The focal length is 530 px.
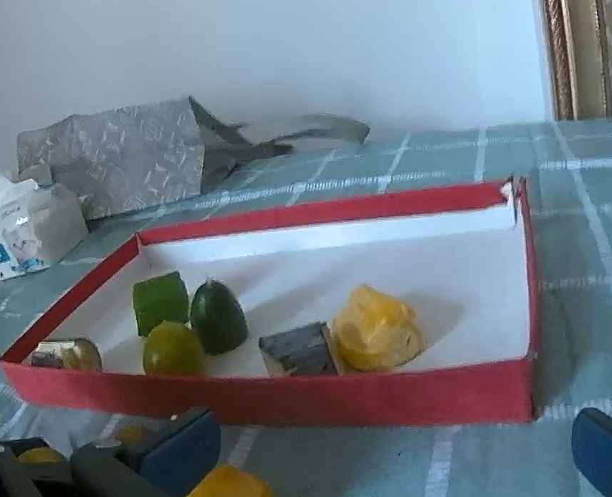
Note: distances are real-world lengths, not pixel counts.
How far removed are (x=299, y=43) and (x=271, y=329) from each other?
0.625 m

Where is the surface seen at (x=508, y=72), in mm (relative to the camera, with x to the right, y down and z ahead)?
(296, -271, 735)

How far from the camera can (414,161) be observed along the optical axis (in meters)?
0.552

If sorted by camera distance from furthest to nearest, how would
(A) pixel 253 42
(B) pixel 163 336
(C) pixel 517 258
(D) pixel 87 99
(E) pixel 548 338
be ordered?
(D) pixel 87 99 → (A) pixel 253 42 → (C) pixel 517 258 → (B) pixel 163 336 → (E) pixel 548 338

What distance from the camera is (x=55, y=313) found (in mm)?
360

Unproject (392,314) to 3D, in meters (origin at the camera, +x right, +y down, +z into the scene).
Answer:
(0.041, 0.031, 0.250)

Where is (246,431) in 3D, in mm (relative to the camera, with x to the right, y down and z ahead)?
(-30, 86, 243)

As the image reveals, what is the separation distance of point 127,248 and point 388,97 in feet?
1.700

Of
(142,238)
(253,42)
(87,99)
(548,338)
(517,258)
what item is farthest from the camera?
(87,99)

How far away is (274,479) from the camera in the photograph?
210 mm

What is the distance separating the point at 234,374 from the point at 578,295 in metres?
0.195

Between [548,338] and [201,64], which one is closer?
[548,338]

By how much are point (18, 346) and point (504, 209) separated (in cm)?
34.4

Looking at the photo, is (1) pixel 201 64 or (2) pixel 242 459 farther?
(1) pixel 201 64

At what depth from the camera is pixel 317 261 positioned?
1.254 feet

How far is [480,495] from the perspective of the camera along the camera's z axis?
174mm

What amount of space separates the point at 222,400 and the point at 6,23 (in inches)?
43.73

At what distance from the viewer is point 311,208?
400 mm

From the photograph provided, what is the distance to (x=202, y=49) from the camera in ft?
2.841

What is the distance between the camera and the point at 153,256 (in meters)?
0.454

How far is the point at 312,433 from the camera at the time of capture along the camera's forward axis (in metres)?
0.230

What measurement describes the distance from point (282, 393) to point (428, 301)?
11.5cm

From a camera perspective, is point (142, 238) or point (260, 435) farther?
point (142, 238)
